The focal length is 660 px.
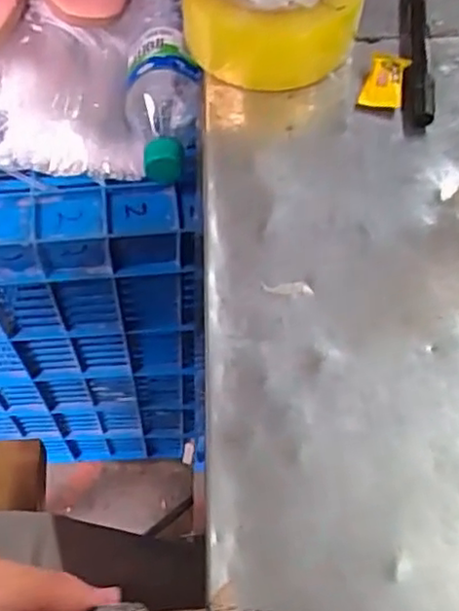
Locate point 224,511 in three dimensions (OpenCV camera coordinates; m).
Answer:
(-0.002, 0.104, 0.325)

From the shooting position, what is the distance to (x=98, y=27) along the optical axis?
60.2 cm

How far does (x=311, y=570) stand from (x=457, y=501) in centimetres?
8.2

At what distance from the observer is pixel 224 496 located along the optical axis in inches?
12.97

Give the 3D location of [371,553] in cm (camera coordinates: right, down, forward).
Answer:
(7.0, 12.2, 32.1)

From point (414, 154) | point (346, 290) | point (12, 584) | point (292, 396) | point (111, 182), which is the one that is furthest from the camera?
point (111, 182)

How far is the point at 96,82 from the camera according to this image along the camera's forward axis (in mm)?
573

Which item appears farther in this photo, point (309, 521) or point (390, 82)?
point (390, 82)

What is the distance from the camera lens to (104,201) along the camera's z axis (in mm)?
546

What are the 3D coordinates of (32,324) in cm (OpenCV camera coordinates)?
(-19.8, 1.9, 64.7)

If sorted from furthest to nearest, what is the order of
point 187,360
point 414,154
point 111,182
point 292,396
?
point 187,360
point 111,182
point 414,154
point 292,396

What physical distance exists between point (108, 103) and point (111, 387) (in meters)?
0.36

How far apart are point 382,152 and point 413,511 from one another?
231 millimetres

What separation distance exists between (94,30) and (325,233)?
331mm

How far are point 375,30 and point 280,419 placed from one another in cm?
29.8

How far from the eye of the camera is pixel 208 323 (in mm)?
381

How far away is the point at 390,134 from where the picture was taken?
0.45 m

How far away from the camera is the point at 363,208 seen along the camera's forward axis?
1.378ft

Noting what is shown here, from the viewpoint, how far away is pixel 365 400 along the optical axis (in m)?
0.36

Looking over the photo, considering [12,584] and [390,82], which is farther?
[390,82]

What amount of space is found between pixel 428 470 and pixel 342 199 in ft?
0.57

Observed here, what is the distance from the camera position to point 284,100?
464 mm

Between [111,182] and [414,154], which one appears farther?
[111,182]
